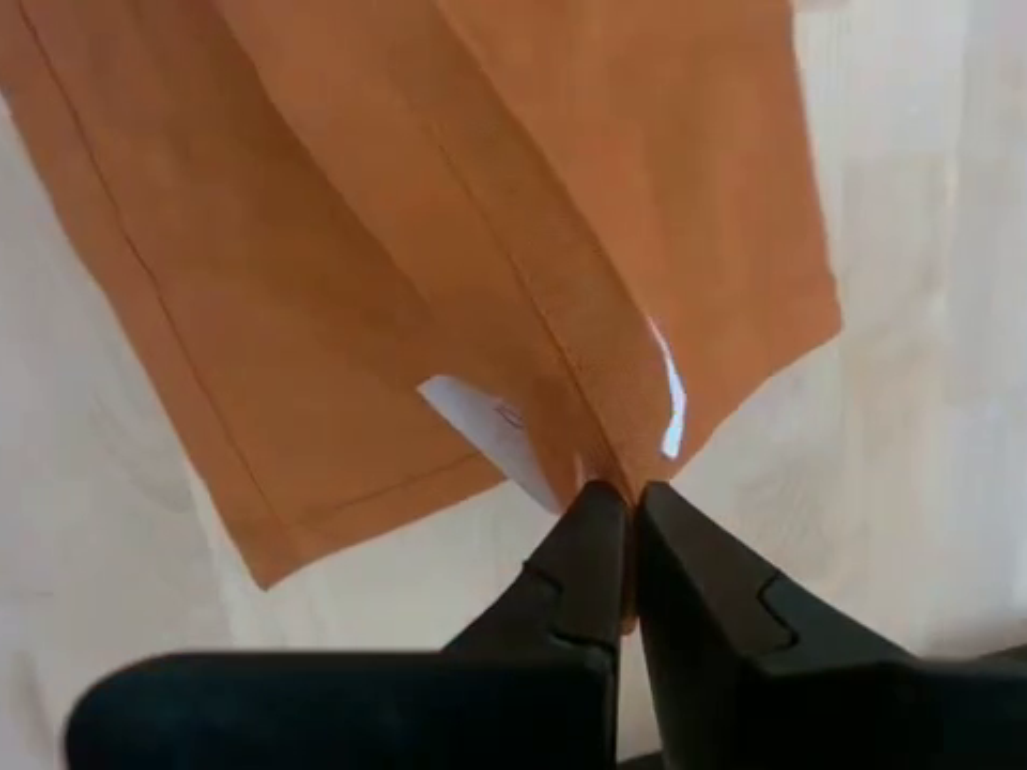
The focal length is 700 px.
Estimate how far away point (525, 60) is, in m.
0.20
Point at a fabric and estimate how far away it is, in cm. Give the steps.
Pixel: (574, 125)
Edge pixels: (105, 291), (833, 291)
Apparent size = 833 - 105 = 728 px
Actual size: about 23.5 cm
Depth = focal length * actual size / apparent size = 700 * 23.5 / 728 = 22.6 cm
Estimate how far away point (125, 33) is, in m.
0.18
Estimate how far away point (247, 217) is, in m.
0.20
